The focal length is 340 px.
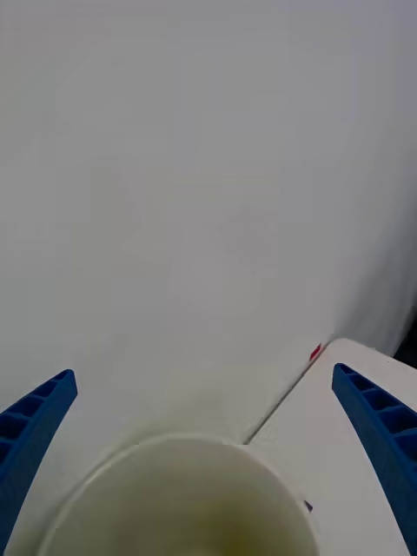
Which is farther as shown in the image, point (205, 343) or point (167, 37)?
point (205, 343)

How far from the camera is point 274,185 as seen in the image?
353 millimetres

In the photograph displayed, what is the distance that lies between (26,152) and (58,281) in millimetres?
76

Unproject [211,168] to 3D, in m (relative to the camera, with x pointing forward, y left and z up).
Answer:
(0.282, -0.004, 0.092)

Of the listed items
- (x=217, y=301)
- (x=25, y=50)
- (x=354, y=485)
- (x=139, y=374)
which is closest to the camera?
(x=25, y=50)

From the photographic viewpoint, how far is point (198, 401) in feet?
1.247

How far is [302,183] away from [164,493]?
1.165ft

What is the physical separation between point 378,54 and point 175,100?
34.3 cm

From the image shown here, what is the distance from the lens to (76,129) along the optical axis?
195 mm

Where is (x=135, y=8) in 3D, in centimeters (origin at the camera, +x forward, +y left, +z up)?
(20.0, 4.2, 16.1)

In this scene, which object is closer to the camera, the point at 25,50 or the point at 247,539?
the point at 25,50

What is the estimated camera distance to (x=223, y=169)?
293 millimetres

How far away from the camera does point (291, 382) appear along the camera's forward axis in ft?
1.881

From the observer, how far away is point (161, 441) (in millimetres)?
310

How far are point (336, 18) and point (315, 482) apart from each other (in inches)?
22.14

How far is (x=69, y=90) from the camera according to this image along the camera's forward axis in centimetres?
18.5

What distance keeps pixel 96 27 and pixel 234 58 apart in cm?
11.8

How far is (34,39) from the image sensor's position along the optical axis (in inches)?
6.56

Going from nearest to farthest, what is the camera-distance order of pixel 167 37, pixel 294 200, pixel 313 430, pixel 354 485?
pixel 167 37 < pixel 294 200 < pixel 354 485 < pixel 313 430

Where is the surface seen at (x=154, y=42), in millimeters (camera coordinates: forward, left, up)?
(213, 33, 150)

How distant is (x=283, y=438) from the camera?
52.6 centimetres

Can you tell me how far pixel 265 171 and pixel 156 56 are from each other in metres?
0.152

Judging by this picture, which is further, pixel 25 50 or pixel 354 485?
pixel 354 485
